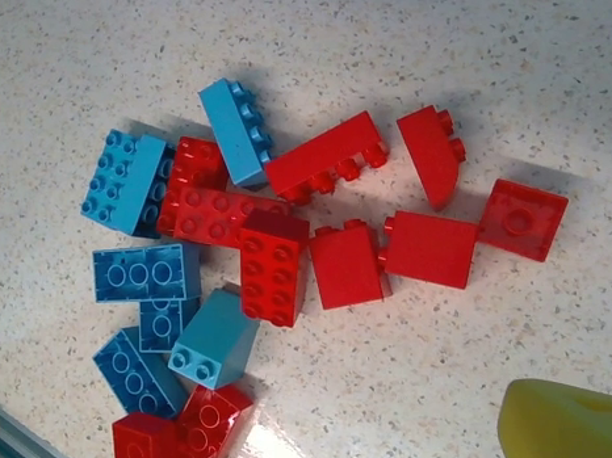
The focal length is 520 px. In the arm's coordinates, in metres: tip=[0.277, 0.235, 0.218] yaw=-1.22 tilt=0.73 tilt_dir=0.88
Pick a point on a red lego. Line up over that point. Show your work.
Red lego: pixel (306, 169)
Where the gripper would land: (399, 330)
Gap right in the image ≈ -0.040 m
Gap up in the image ≈ 0.086 m
Image right, in the arm's axes = (cos(yaw), sin(yaw)) = (cos(-1.22), sin(-1.22)) = (0.344, -0.939)
Image up, in the arm's axes = (-sin(yaw), cos(yaw)) = (0.939, 0.344)
Move = gap right × image right + gap up × image up = -0.040 × (0.344, -0.939) + 0.086 × (0.939, 0.344) = (0.067, 0.067) m
Goal = tip + move = (0.277, 0.235) + (0.067, 0.067) = (0.344, 0.302) m
Length of the move = √(0.067² + 0.067²) = 0.095 m
Lined up to begin with (within 0.02 m)? 0.095 ≥ 0.02, so no
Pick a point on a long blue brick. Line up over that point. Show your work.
Long blue brick: pixel (158, 272)
Where the gripper would land: (399, 330)
Gap right in the image ≈ -0.127 m
Gap up in the image ≈ 0.032 m
Image right, in the arm's axes = (cos(yaw), sin(yaw)) = (cos(-1.22), sin(-1.22)) = (0.344, -0.939)
Image up, in the arm's axes = (-sin(yaw), cos(yaw)) = (0.939, 0.344)
Move = gap right × image right + gap up × image up = -0.127 × (0.344, -0.939) + 0.032 × (0.939, 0.344) = (-0.014, 0.130) m
Goal = tip + move = (0.277, 0.235) + (-0.014, 0.130) = (0.263, 0.365) m
Length of the move = √((-0.014)² + 0.130²) = 0.131 m
Lined up to begin with (within 0.02 m)? 0.131 ≥ 0.02, so no
